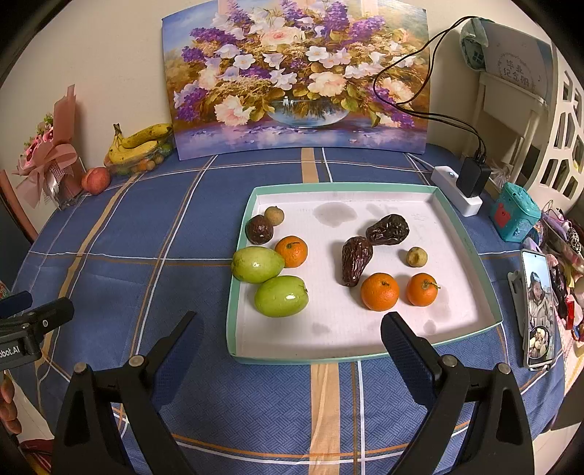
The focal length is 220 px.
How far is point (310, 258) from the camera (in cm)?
26.0
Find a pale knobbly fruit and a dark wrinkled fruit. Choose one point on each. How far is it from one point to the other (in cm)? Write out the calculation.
Pale knobbly fruit: at (416, 258), depth ≈ 22.9 cm
Dark wrinkled fruit: at (357, 249), depth ≈ 22.8 cm
Offset in the image plane ≈ 7.5 cm
Depth offset = 22.9 − 22.8 = 0.1 cm
Straight-line distance = √(offset in the image plane² + depth offset²) = √(7.5² + 0.1²) = 7.5 cm
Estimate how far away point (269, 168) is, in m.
0.390
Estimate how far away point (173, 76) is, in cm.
32.9
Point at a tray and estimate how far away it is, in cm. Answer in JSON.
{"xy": [335, 327], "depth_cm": 20.7}
